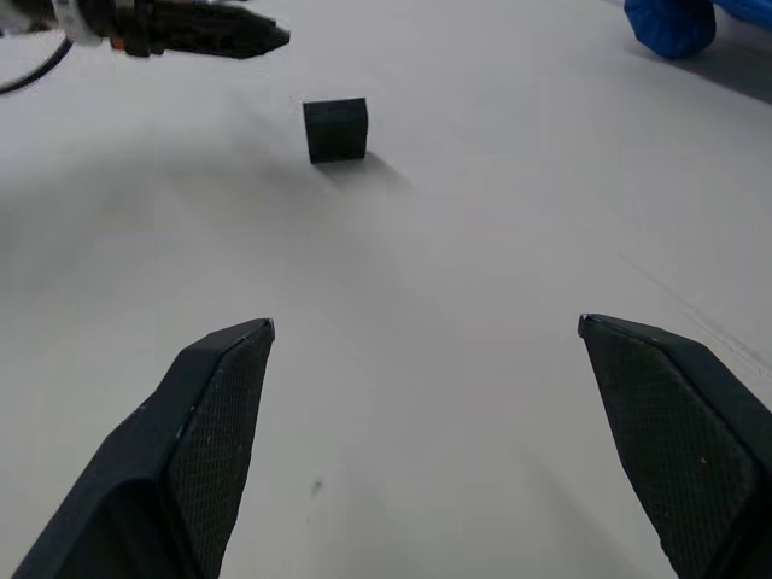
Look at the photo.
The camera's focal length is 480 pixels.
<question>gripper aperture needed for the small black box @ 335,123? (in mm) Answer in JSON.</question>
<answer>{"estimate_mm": 45}</answer>
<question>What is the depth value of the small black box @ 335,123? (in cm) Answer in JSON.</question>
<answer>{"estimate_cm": 34.3}</answer>
